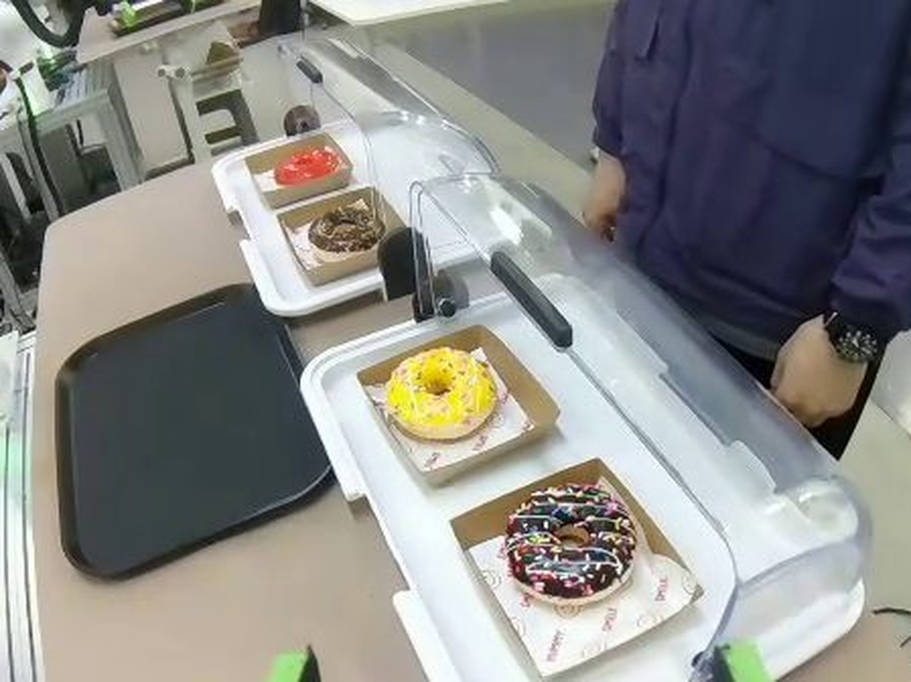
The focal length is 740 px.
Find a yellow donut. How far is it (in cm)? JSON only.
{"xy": [439, 390], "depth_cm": 64.2}
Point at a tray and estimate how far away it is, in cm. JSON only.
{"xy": [187, 443], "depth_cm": 68.6}
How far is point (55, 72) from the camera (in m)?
1.956
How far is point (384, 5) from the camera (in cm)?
173.2
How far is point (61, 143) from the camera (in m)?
2.267
